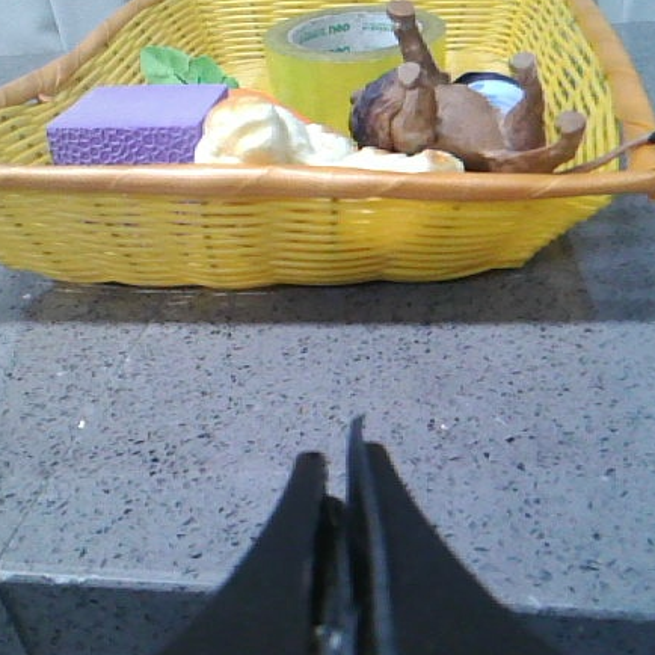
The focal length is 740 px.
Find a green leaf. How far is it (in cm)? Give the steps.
Pixel: (177, 64)
Edges: (141, 64), (223, 68)
Span in pixels = sqrt((223 - 141)^2 + (68 - 64)^2) = 82 px
Physical span: about 4.3 cm
Depth = focal length * physical span / span in pixels = 740 * 4.3 / 82 = 38.8 cm
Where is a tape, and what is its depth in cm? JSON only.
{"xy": [338, 58], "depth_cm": 41.9}
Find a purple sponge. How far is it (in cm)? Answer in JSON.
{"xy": [132, 121], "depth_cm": 28.2}
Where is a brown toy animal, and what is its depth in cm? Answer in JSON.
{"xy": [453, 109], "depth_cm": 28.0}
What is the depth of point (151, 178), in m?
0.240
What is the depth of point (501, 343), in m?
0.266
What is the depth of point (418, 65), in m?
0.281
